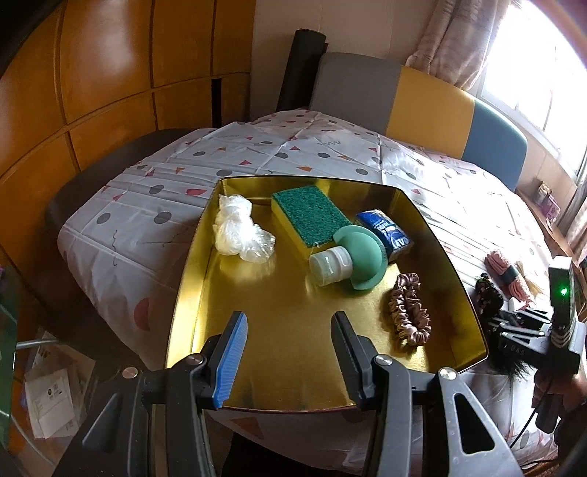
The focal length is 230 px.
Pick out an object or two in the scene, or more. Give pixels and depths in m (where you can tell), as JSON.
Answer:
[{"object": "pink scrunchie", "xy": [407, 312], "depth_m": 0.216}, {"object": "white bottle", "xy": [352, 262], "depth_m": 0.224}, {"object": "green-and-yellow sponge", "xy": [312, 217], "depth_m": 0.266}, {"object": "blue packet", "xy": [387, 229], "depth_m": 0.268}, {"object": "crumpled clear plastic bag", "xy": [240, 229]}, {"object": "gold-lined tin box", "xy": [294, 330], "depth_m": 0.206}]

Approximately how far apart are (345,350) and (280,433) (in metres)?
0.134

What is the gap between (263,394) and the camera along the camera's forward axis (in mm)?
163

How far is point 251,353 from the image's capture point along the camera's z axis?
187 mm

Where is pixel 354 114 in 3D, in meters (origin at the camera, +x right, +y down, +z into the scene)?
(0.297, -0.638, 0.841)

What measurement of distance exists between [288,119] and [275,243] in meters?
0.661

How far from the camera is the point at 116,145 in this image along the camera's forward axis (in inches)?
22.22

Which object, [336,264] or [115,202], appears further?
[115,202]

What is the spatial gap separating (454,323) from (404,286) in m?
0.076

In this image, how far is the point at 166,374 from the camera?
0.068 metres

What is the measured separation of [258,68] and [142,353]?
1.555 metres

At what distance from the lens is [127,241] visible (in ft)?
0.867

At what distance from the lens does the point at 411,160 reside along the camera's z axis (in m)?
0.549

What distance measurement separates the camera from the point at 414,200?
401 millimetres

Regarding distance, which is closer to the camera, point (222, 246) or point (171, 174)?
point (222, 246)

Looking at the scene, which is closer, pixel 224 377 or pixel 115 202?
pixel 224 377

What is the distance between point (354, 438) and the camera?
0.140 metres

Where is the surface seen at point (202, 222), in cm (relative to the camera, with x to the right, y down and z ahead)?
(-9.3, -3.6, 23.1)
